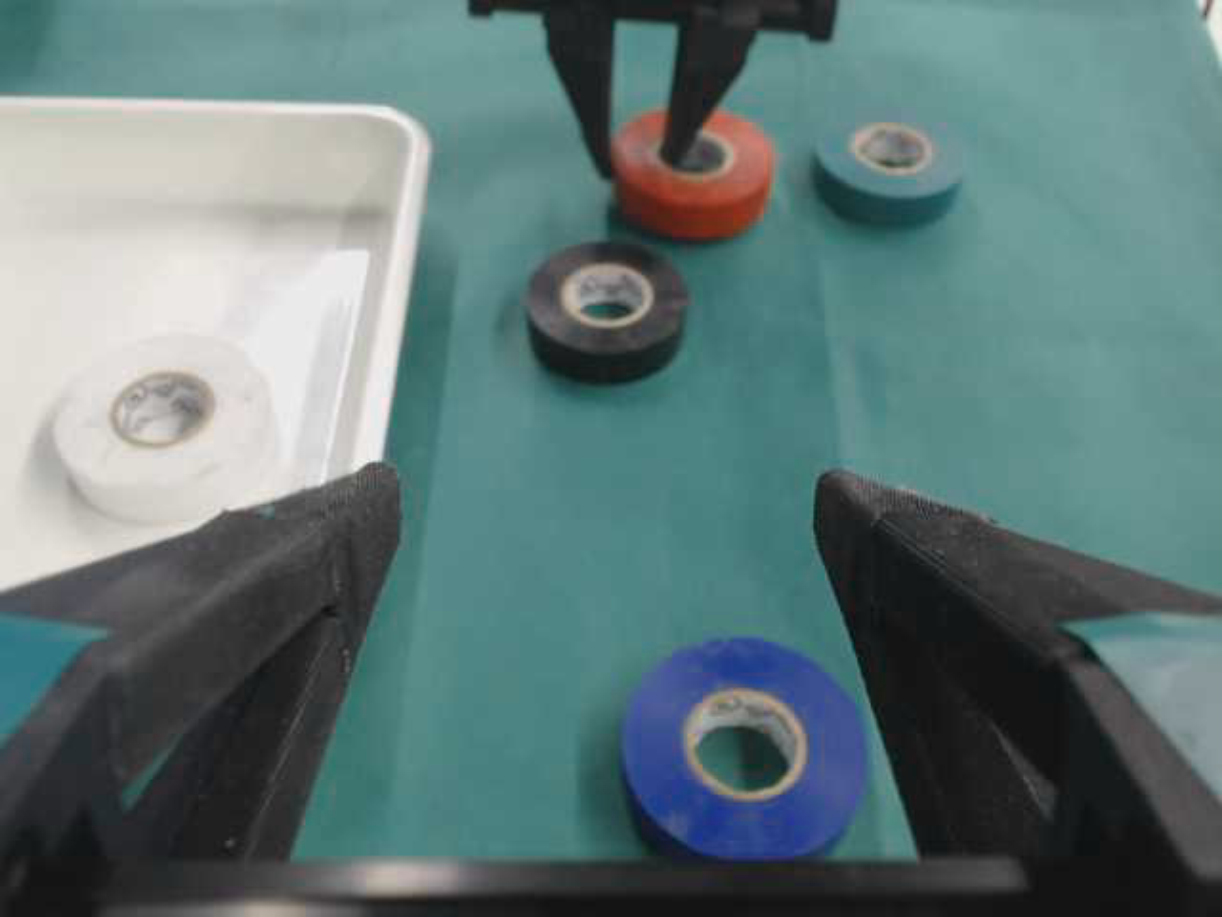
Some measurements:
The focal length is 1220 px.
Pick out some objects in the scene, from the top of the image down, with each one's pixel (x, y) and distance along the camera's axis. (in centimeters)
1. blue tape roll: [894, 172]; 55.6 cm
2. white plastic tray: [283, 234]; 53.9 cm
3. black tape roll: [598, 312]; 50.8 cm
4. white tape roll: [161, 430]; 44.8 cm
5. blue tape roll: [678, 807]; 35.7 cm

